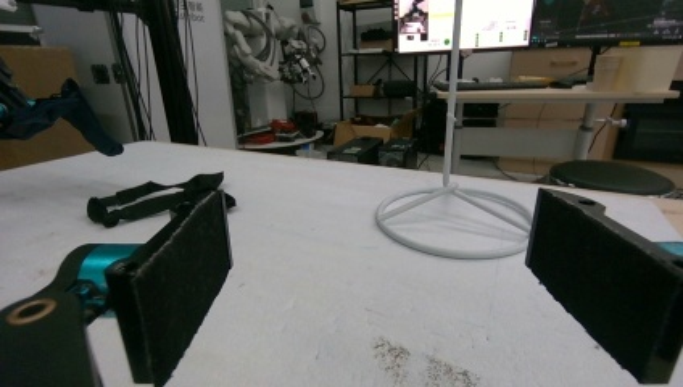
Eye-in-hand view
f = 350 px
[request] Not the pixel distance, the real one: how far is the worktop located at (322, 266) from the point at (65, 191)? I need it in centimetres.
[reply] 37.0 cm.
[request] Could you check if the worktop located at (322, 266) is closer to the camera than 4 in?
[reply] No.
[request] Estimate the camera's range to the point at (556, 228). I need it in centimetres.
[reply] 8.8 cm.
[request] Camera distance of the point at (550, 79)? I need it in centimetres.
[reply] 150.1 cm.
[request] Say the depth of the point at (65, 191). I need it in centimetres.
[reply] 42.1 cm.
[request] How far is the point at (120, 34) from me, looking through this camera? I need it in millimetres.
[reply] 1208 mm.
